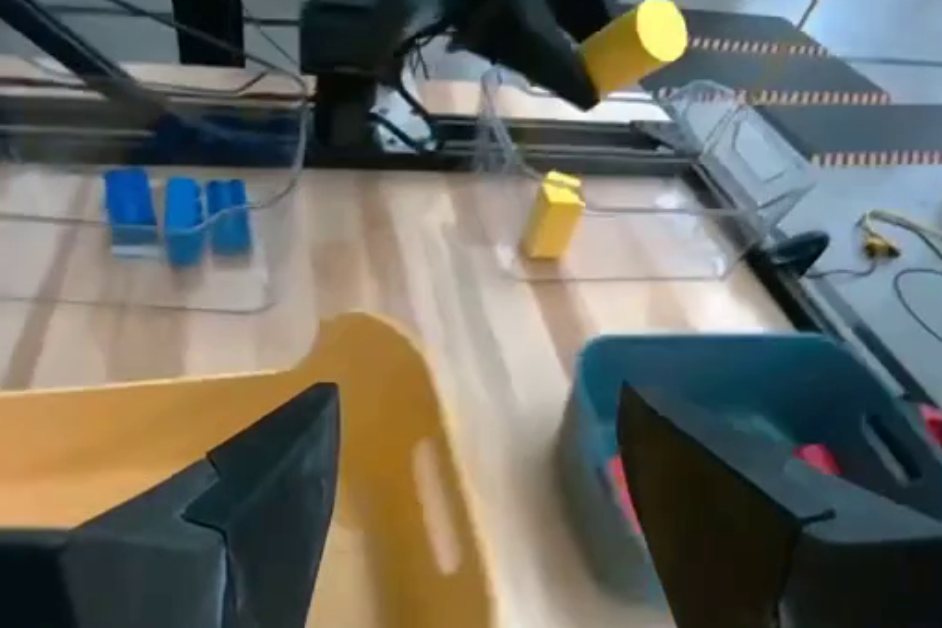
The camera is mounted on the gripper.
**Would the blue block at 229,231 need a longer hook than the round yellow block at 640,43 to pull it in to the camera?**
yes

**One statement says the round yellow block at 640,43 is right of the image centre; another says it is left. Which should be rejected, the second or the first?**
the second

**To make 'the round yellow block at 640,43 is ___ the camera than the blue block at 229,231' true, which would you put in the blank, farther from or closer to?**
closer to

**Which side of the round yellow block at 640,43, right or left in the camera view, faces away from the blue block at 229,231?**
right

